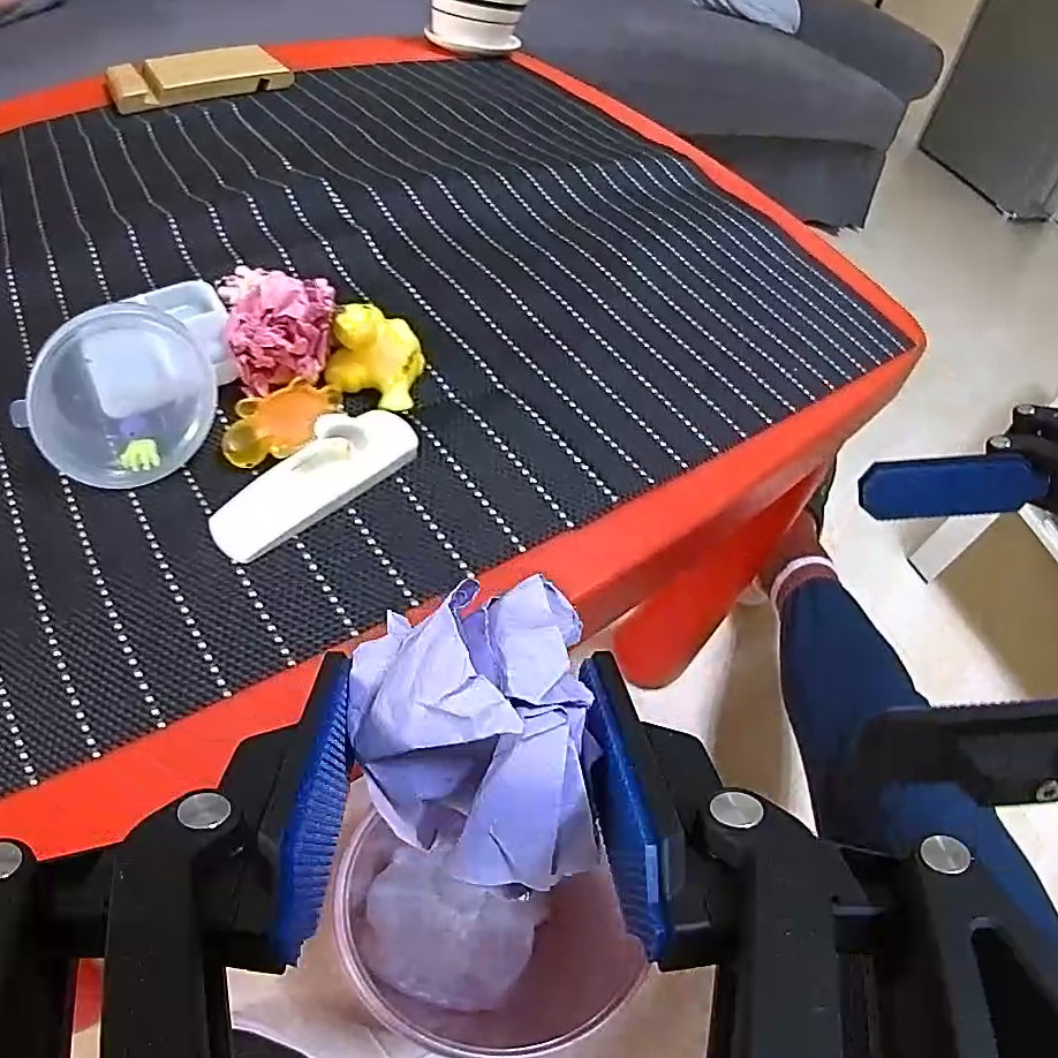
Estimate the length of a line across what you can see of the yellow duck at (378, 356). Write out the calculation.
Real span ≈ 3.2 cm
Endpoints: (337, 344), (423, 370)
Span in the image = √((423 - 337)² + (370 - 344)²) = 90 px
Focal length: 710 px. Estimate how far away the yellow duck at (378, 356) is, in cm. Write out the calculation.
Depth = focal length × real span / span in the image = 710 × 3.2 / 90 = 25.2 cm
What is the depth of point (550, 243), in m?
0.35
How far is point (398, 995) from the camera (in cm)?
46.3
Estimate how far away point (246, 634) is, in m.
0.19
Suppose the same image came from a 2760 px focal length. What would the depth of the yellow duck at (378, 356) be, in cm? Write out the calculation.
Depth = focal length × real span / span in the image = 2760 × 3.2 / 90 = 98.1 cm
